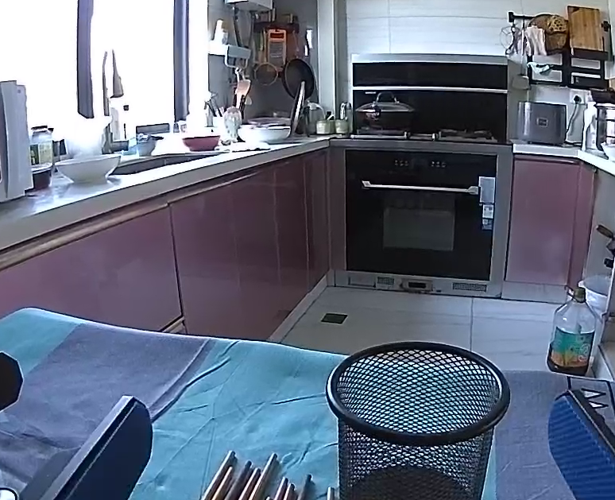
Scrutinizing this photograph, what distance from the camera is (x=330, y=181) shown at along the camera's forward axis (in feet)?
7.65

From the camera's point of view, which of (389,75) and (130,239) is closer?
(130,239)

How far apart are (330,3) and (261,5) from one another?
16.45 inches

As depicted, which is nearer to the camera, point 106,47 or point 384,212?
point 106,47

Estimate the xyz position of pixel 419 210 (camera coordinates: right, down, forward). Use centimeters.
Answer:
(52.3, -18.7, 223.8)

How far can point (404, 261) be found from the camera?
2338mm

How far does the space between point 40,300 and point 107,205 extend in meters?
0.24

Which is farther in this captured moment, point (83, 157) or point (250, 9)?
point (250, 9)

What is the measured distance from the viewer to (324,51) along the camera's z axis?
2586 millimetres

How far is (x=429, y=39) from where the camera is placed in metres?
2.45

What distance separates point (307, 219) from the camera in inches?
83.01

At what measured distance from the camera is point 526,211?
6.764 ft

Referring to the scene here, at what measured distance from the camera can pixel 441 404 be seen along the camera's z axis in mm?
229

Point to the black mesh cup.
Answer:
(419, 463)

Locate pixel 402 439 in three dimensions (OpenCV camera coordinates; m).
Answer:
(0.036, 0.073, 0.177)

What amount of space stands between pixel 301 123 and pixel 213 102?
50.5 centimetres

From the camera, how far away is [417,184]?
2.20 m

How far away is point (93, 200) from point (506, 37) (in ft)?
7.60
